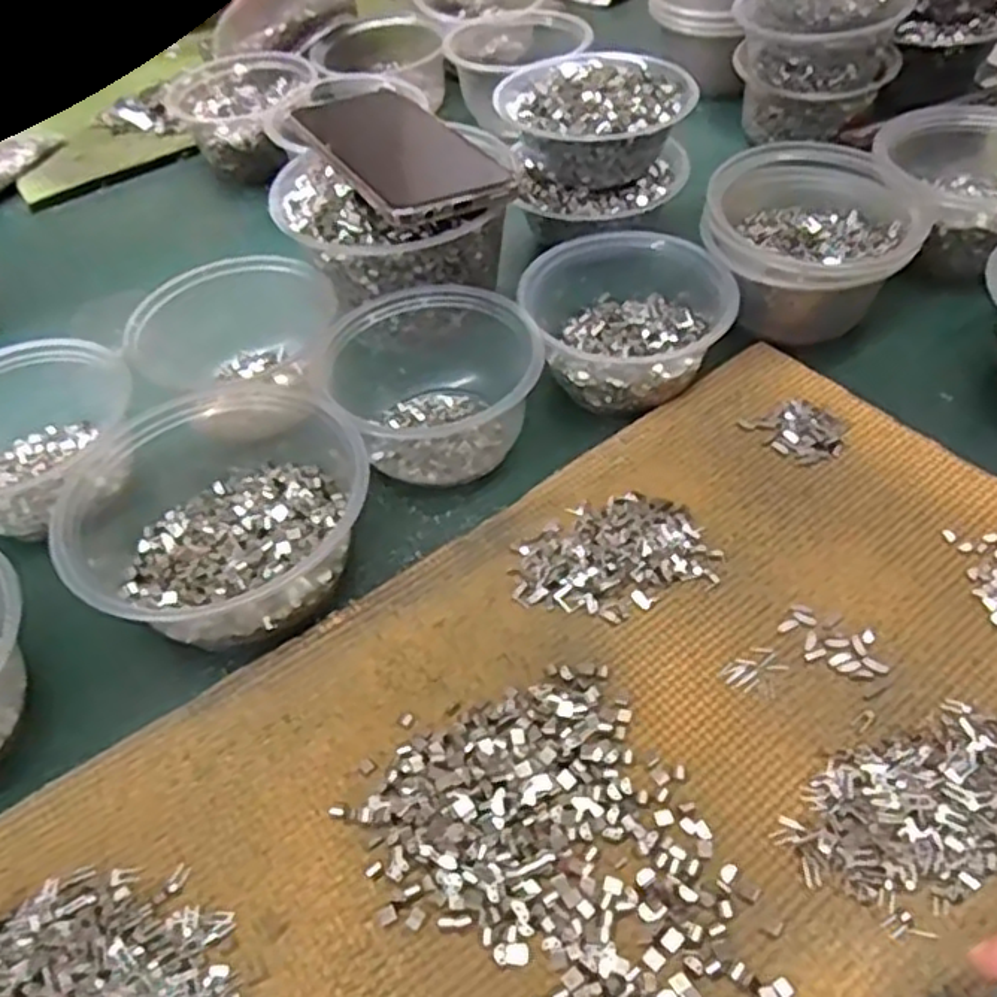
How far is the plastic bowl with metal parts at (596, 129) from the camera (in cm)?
55.4
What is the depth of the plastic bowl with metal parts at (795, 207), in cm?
50.3
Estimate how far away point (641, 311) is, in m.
0.47
